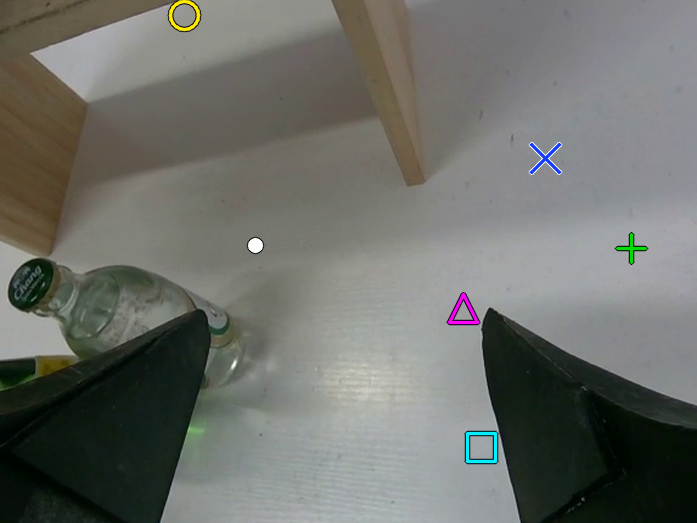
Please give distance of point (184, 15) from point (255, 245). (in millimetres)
The distance separating point (184, 15) and point (255, 245) is roughly 342 millimetres.
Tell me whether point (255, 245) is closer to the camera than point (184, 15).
yes
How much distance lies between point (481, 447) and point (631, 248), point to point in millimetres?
The 3D distance between point (481, 447) and point (631, 248) comes to 163 millimetres.
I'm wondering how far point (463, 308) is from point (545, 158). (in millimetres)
Measured point to point, point (545, 158) and point (463, 308) are 130 millimetres apart.
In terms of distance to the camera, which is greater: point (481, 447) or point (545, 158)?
Out of point (481, 447) and point (545, 158), the one further from the camera is point (545, 158).
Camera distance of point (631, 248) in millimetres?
The scene depth at point (631, 248) is 310 millimetres.
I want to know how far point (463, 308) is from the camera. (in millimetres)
Point (463, 308) sits 332 millimetres from the camera.
